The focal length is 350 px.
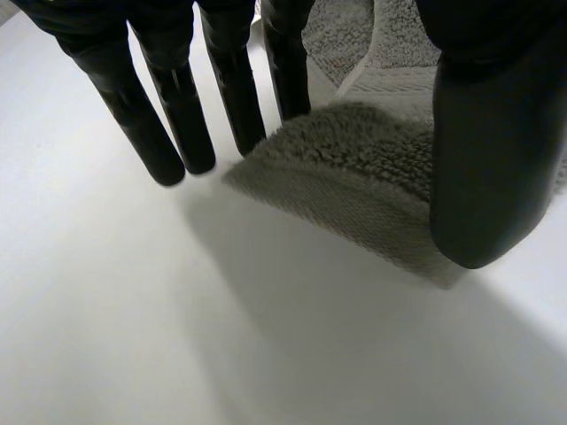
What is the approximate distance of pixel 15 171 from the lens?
298 mm

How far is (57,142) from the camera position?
0.962 ft

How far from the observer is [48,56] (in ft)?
1.340

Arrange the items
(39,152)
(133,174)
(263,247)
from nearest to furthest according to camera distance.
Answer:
(263,247) → (133,174) → (39,152)

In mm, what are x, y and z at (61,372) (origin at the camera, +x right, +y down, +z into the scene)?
(-112, 79, 174)

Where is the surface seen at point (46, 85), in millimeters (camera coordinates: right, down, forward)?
(-252, -138, 365)

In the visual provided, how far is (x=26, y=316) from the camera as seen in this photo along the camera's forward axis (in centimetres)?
19.6

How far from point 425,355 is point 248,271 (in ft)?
0.279

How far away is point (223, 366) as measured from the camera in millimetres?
154

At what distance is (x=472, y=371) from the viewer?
13.2 cm

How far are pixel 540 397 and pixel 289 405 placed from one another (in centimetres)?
9.3

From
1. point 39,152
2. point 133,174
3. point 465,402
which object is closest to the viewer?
point 465,402

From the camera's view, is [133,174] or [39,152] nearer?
[133,174]

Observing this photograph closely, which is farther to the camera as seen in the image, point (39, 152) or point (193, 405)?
point (39, 152)

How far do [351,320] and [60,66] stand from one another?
410mm

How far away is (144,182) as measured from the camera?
0.220 m

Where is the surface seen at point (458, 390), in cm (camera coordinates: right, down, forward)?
(6.6, 6.6, 13.0)

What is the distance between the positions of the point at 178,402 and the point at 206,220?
88 millimetres

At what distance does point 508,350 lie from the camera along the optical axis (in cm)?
13.2

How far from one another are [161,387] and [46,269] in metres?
0.114

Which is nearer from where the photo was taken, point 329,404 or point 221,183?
point 329,404

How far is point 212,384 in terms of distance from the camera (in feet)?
0.499

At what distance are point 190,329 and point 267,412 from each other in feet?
0.170
